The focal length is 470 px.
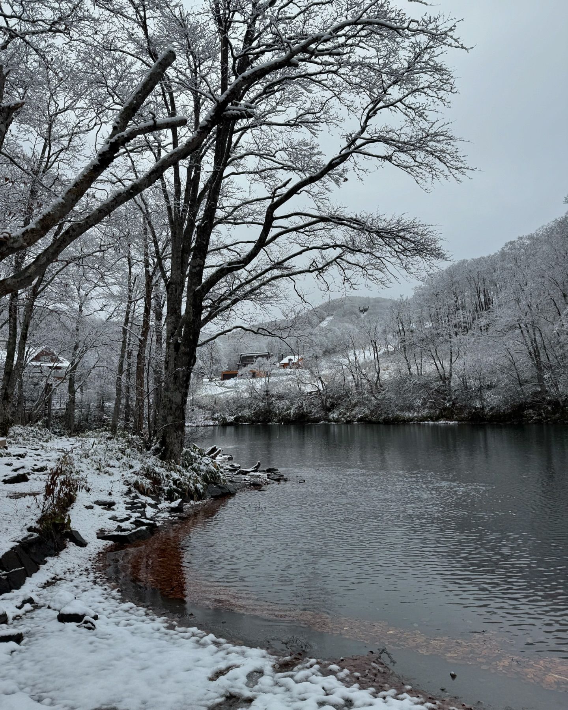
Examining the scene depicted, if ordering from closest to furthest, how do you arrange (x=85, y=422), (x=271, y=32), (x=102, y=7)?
(x=102, y=7), (x=271, y=32), (x=85, y=422)

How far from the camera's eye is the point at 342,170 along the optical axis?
10922mm

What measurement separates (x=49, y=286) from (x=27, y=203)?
13.7 ft

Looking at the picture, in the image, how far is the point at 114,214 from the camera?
11.5 m

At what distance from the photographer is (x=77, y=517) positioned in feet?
25.4

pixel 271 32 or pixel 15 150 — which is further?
pixel 15 150

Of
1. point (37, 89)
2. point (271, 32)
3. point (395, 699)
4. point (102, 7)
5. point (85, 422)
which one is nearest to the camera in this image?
point (395, 699)

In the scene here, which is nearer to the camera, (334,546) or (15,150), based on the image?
(334,546)

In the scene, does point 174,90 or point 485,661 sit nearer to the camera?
point 485,661

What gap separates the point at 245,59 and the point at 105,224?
4846mm

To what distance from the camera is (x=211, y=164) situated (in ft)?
39.5

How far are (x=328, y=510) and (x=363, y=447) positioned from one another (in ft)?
45.4

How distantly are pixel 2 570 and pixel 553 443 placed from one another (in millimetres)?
21552

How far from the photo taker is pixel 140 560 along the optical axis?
6965 mm

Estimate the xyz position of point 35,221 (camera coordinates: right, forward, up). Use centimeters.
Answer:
(-206, 388, 111)

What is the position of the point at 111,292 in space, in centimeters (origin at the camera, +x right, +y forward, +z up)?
(-611, 1652, 220)

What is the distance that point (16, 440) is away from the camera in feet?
41.5

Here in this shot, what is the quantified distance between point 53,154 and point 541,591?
14285 mm

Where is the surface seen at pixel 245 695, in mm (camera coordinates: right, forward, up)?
(-268, 3289, -2401)

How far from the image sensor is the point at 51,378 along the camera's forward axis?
918 inches

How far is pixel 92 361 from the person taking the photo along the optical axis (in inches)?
1243

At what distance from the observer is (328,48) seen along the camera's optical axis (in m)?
7.11

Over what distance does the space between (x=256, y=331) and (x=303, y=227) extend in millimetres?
3280
